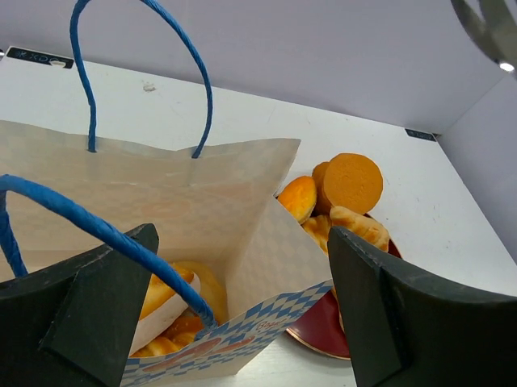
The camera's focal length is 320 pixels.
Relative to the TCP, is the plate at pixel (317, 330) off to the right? yes
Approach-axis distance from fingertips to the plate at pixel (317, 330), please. 6.3 centimetres
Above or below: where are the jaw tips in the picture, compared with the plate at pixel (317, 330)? above
